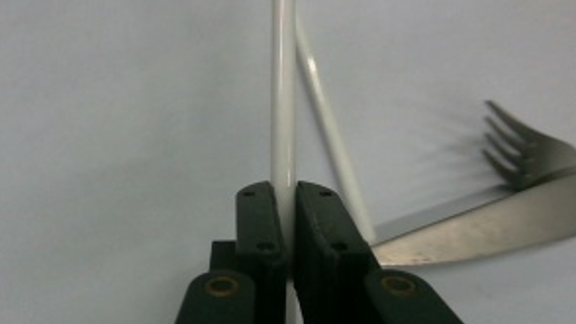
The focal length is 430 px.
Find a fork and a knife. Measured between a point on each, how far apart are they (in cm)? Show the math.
Fork: pixel (541, 158), depth ≈ 15.3 cm
Knife: pixel (571, 205), depth ≈ 14.9 cm
Offset across the image ≈ 1.8 cm
Depth offset = 15.3 - 14.9 = 0.4 cm
Total distance = √(offset across the image² + depth offset²) = √(1.8² + 0.4²) = 1.8 cm
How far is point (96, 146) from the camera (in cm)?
14.3
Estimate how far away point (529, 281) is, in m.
0.15
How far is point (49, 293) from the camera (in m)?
0.14
